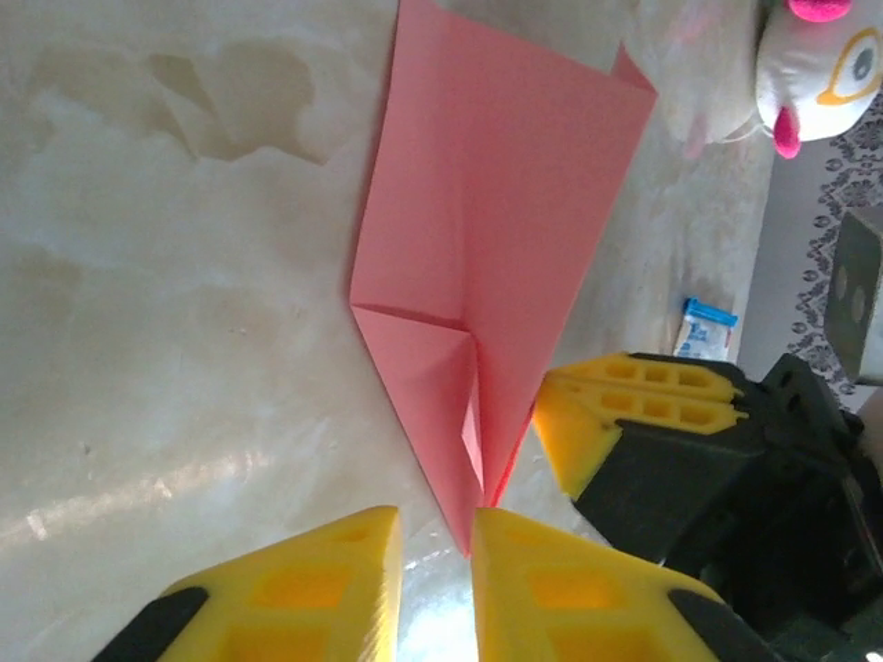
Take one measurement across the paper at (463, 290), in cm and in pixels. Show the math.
Real span ≈ 14.2 cm
Edge pixels: (419, 459), (529, 44)
Span in pixels = sqrt((529 - 419)^2 + (459 - 44)^2) = 429 px
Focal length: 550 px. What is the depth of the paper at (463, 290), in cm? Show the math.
Depth = focal length * real span / span in pixels = 550 * 14.2 / 429 = 18.2 cm
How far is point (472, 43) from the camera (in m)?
0.168
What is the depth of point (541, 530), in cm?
8.1
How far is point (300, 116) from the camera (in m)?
0.136
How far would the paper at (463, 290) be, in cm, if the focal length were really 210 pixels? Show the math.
Depth = focal length * real span / span in pixels = 210 * 14.2 / 429 = 7.0 cm
